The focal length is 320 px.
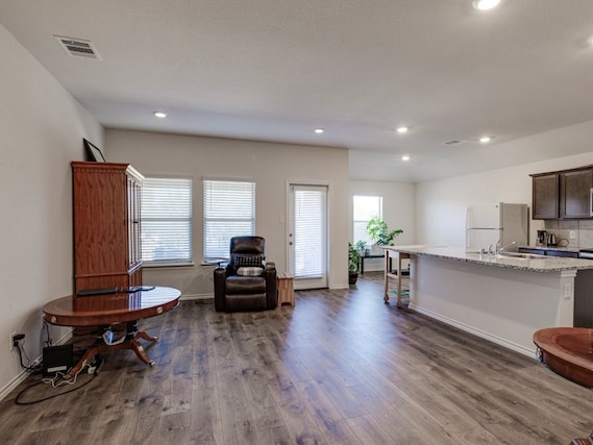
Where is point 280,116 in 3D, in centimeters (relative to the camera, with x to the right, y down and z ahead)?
(-21, -141, 426)

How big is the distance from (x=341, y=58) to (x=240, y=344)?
2.99 metres

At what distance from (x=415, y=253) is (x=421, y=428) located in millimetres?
2808

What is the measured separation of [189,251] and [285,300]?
5.96 ft

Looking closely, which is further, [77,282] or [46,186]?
[77,282]

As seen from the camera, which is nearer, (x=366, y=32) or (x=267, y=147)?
(x=366, y=32)

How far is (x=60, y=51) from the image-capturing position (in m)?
2.73

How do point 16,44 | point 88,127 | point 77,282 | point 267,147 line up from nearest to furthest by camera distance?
point 16,44 → point 77,282 → point 88,127 → point 267,147

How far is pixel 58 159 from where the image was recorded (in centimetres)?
328

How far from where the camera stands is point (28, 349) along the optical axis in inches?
108

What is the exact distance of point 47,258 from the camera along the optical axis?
303 centimetres

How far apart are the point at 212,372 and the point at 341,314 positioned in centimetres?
221

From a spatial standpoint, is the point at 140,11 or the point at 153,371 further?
the point at 153,371

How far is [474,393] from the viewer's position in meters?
2.42

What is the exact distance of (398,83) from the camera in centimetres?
327

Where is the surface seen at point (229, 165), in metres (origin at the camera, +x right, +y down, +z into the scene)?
(-1.15, -0.99, 5.55)

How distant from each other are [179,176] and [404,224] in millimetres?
6160

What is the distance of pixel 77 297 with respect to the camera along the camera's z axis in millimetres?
3108

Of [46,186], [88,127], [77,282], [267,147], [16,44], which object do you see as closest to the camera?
[16,44]

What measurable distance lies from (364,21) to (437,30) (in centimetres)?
56

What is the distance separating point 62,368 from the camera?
2690 mm

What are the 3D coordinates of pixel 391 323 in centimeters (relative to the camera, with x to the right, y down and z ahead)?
(123, 131, 413)

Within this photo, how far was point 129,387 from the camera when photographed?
256 centimetres
